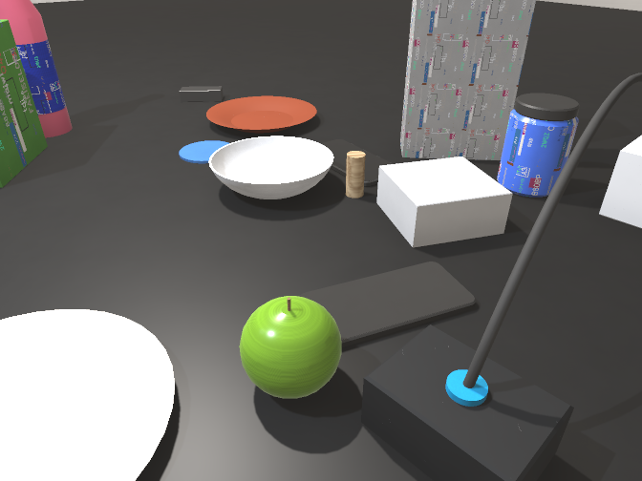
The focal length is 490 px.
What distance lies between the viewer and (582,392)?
0.371m

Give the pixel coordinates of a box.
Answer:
(442, 200)

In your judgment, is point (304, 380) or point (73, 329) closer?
point (304, 380)

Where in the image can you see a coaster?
[200, 151]

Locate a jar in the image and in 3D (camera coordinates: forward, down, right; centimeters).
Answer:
(537, 143), at (60.7, -12.0, 26.8)

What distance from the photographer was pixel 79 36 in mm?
1679

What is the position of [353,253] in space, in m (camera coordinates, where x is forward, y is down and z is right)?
(0.535, 0.014, 0.035)

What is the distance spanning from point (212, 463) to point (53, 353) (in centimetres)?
17.4

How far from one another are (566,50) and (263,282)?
1.413 m

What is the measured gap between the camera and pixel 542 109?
58.9 cm

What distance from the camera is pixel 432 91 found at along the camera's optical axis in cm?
70.6

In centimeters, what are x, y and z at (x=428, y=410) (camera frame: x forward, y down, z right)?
(29.9, 10.4, 6.6)

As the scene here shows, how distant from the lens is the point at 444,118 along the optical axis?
72.6 centimetres

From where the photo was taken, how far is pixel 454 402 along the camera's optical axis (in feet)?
0.998

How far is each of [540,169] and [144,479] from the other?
55.3 cm

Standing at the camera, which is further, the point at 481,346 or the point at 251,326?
the point at 251,326

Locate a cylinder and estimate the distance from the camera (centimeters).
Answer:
(354, 174), 62.9 centimeters

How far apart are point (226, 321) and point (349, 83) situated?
2.775 ft

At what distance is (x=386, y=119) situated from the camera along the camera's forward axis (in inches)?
36.30

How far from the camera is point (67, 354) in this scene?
399mm
